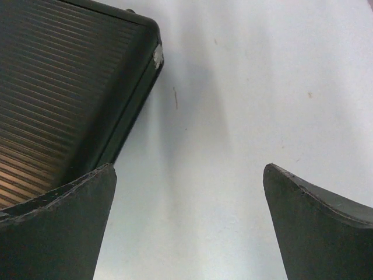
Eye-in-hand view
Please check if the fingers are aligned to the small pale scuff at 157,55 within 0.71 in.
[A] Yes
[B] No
B
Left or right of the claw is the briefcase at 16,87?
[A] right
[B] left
B
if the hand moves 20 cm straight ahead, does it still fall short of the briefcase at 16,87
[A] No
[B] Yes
A
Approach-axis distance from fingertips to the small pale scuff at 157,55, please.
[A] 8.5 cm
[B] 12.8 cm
B
